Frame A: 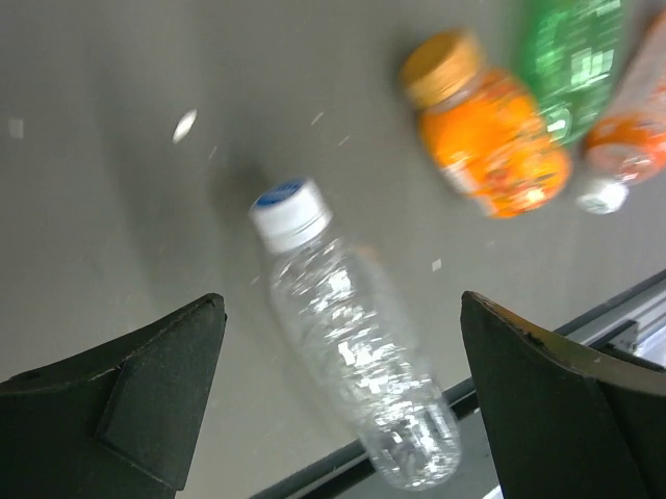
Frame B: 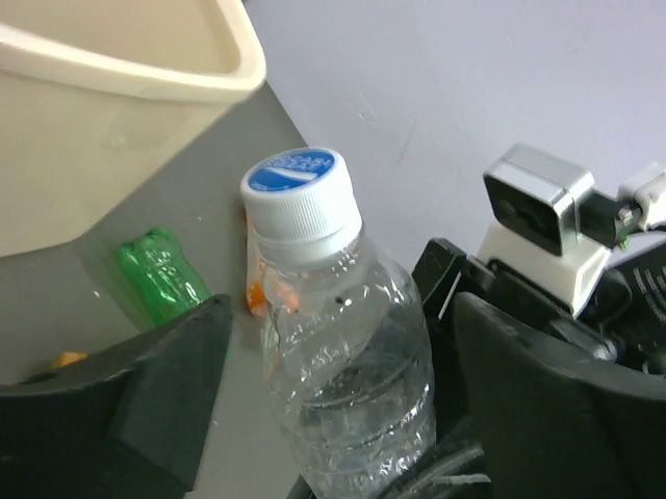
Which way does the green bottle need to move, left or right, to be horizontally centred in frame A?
left
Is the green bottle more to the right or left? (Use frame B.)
left
